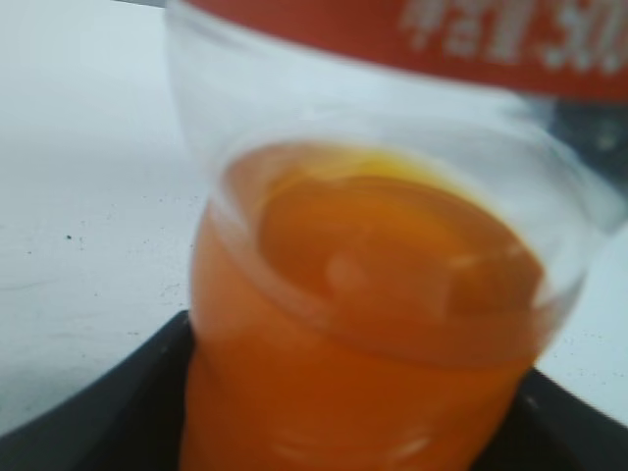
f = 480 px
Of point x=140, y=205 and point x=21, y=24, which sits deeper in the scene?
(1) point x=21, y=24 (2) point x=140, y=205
1
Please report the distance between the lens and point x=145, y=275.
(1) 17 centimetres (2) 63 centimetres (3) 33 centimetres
1
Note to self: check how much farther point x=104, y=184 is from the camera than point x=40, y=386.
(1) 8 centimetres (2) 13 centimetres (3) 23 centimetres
1
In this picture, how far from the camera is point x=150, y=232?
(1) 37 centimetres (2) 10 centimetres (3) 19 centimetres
3
